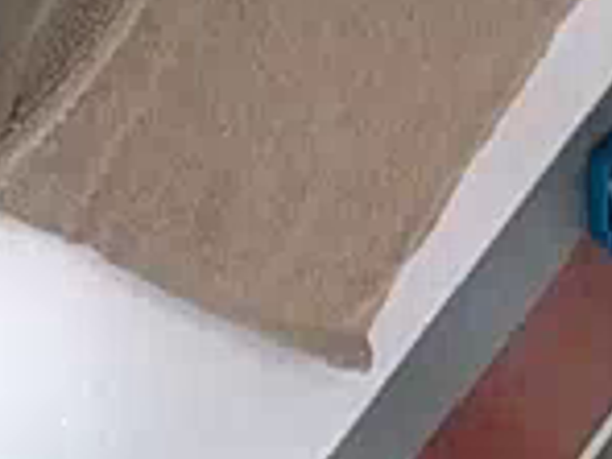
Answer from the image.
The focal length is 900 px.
depth at the point at <593, 283> (cm): 242
the point at <55, 262> depth from viewpoint (cm): 31
line length the point at <55, 262> to the point at <477, 390> (cm): 204
